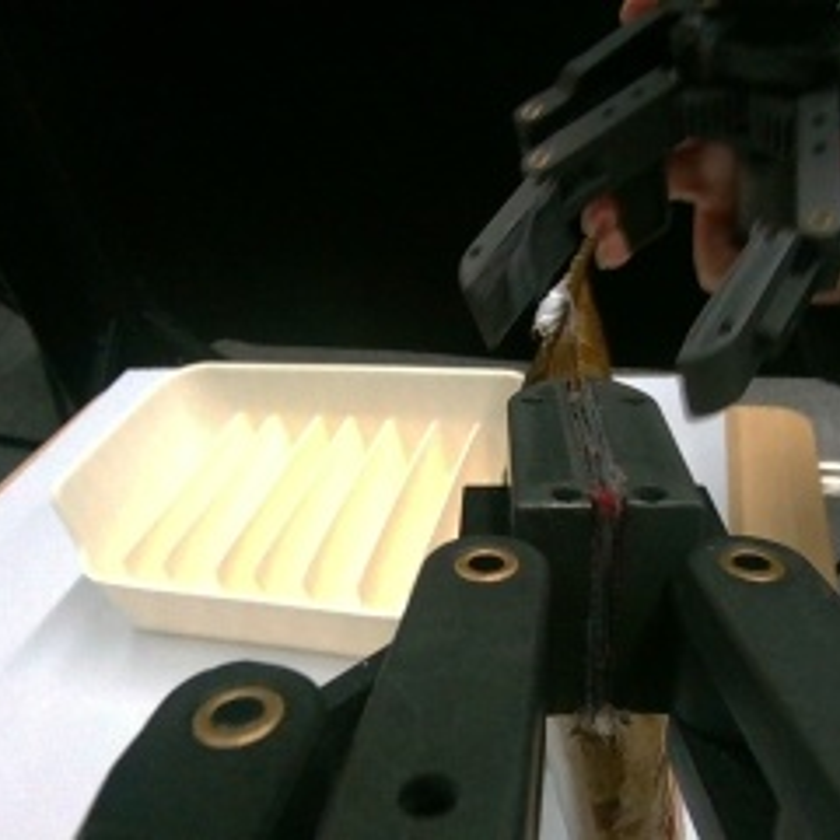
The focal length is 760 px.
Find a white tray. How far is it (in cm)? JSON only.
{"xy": [260, 505], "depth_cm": 39.6}
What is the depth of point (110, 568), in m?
0.395
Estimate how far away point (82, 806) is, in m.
0.339
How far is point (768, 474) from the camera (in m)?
0.495
